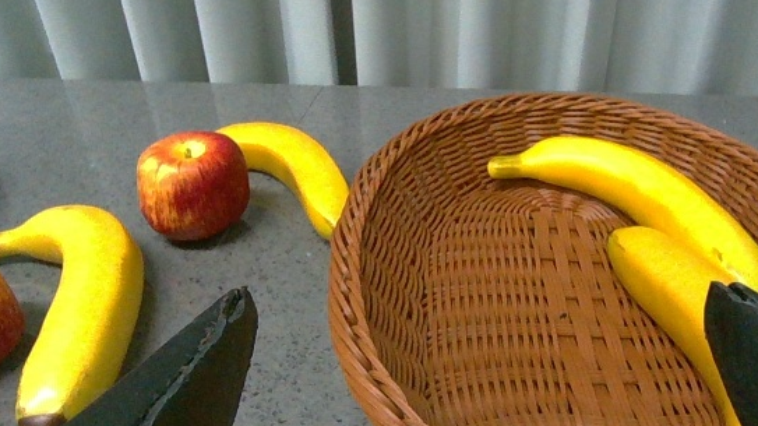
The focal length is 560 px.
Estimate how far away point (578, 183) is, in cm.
39.0
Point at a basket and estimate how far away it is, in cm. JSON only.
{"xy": [503, 362], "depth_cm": 27.6}
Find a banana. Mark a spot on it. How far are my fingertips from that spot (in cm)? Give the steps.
Where the fingertips would meet: at (461, 299), depth ≈ 10.0 cm
Banana: at (279, 150), depth ≈ 42.2 cm
Ahead = object depth - fingertip depth = 42.2 - 10.0 = 32.2 cm
Right of the fingertips ≈ -11.3 cm
Down from the fingertips ≈ -4.1 cm
Total distance = √(ahead² + right² + down²) = √(32.2² + (-11.3)² + (-4.1)²) = 34.4 cm
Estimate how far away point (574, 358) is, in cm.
27.8
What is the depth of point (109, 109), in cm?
58.5
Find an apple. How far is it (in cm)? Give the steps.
Position in the image: (191, 173)
Opposite edges: (139, 192), (247, 178)
Size in the image = √((247 - 139)² + (192 - 178)²) = 109 px
Actual size ≈ 6.8 cm
Depth = focal length · actual size / size in the image = 560 · 6.8 / 109 = 34.9 cm
